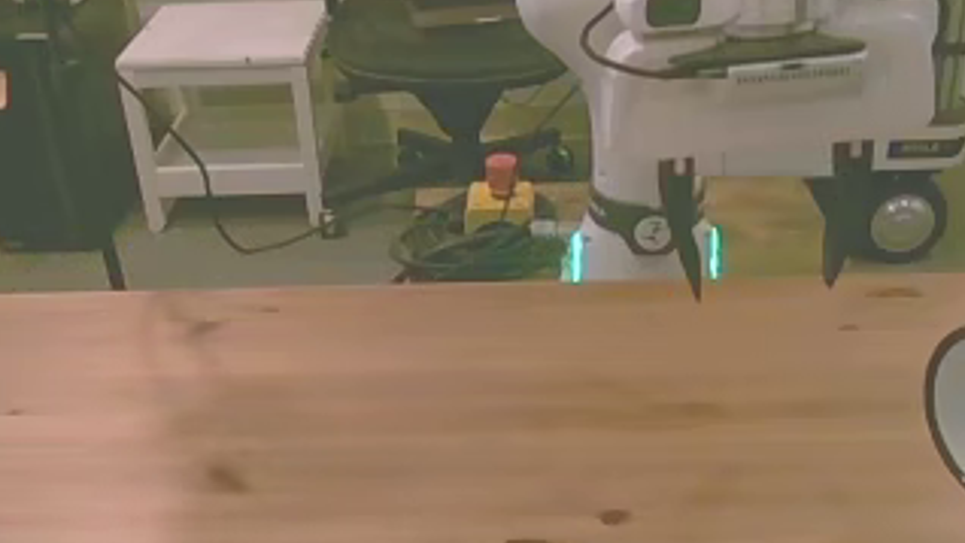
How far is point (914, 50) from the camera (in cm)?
69.5
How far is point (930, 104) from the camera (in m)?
0.710
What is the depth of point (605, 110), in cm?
71.2
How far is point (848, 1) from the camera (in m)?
0.697
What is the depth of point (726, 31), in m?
0.692
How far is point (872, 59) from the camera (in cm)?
70.0
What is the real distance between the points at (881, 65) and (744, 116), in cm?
8.4
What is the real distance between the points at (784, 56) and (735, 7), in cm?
5.5
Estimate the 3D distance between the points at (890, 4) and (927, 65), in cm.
4.2
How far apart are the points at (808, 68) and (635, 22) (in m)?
0.111
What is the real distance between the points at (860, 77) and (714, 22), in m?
0.100
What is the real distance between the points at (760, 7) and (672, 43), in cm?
5.3
